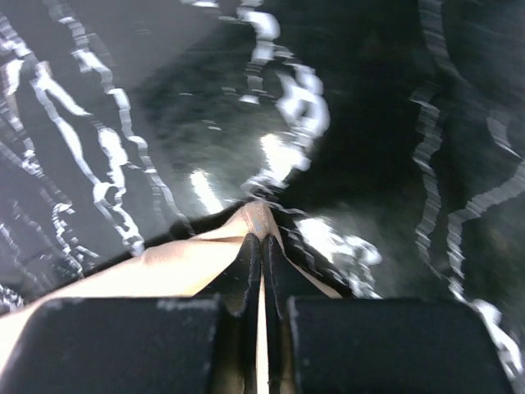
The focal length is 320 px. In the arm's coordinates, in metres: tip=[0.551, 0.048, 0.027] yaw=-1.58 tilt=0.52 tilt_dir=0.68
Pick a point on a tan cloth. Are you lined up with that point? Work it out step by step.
Tan cloth: at (177, 267)
Spot straight below the gripper: (269, 230)
Offset right in the image ≈ -0.057 m
Offset up in the image ≈ -0.035 m
Image right, in the arm's axes = (cos(yaw), sin(yaw)) = (cos(-1.58), sin(-1.58)) = (-0.009, -1.000)
Image up, in the arm's axes = (-sin(yaw), cos(yaw)) = (1.000, -0.009)
Move = offset right * image right + offset up * image up = -0.057 * (-0.009, -1.000) + (-0.035) * (1.000, -0.009) = (-0.034, 0.057) m
New position = tip + move = (0.551, 0.048) + (-0.034, 0.057) = (0.517, 0.105) m
Distance to move = sqrt((-0.034)^2 + 0.057^2) = 0.066 m
Lined up (within 0.02 m)? 0.066 >= 0.02, so no
